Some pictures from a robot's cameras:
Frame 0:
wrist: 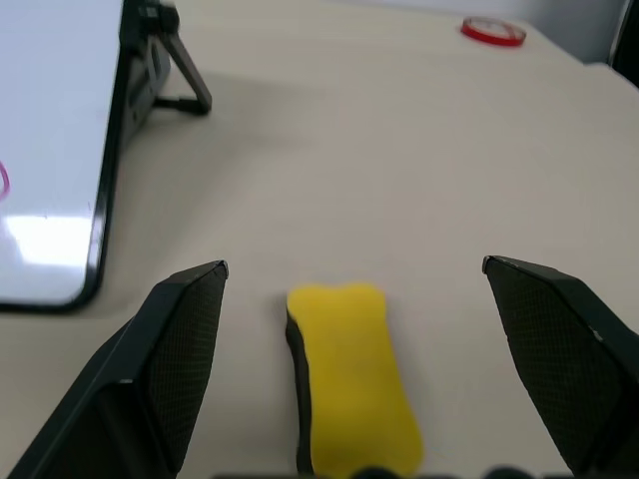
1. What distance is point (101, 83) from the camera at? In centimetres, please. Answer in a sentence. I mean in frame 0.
Looking through the camera, point (101, 83) is about 19.5 cm away.
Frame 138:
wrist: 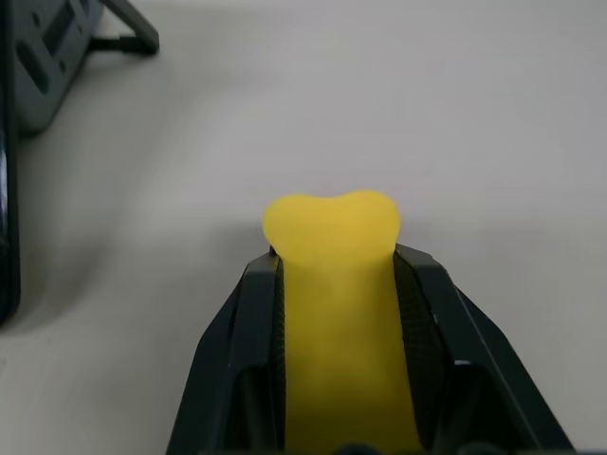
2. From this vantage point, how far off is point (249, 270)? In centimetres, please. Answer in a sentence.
From the viewpoint of this photo, point (249, 270) is 8.2 cm away.
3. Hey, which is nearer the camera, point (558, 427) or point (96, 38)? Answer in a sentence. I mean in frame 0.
Measured from the camera, the closer of point (558, 427) and point (96, 38) is point (558, 427).
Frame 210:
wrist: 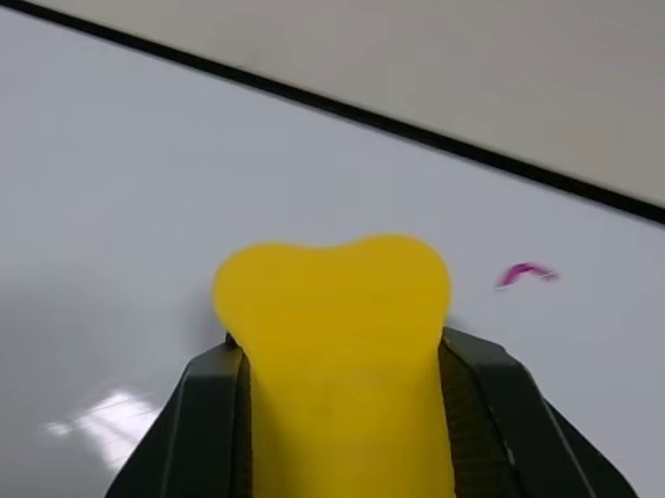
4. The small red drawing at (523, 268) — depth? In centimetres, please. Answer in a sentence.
The picture puts the small red drawing at (523, 268) at a depth of 14.4 cm.
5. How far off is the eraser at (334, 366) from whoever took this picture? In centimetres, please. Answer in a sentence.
Looking through the camera, the eraser at (334, 366) is about 9.5 cm away.
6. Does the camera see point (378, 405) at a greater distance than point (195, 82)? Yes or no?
No.
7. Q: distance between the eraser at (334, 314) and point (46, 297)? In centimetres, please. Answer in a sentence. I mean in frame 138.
The distance of the eraser at (334, 314) from point (46, 297) is about 7.8 cm.
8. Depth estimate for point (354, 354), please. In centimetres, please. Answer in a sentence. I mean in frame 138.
The picture puts point (354, 354) at a depth of 8.5 cm.
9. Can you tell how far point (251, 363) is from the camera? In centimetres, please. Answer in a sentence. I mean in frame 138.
The depth of point (251, 363) is 6.1 cm.
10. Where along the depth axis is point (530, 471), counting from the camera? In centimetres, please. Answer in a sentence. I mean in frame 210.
The distance from the camera to point (530, 471) is 6.6 cm.
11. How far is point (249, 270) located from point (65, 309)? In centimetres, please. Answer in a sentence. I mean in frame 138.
Going straight from point (249, 270) to point (65, 309) covers 5.6 cm.
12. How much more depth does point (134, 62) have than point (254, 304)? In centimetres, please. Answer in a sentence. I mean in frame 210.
Along the viewing axis, point (134, 62) lies beyond point (254, 304) by 7.0 cm.
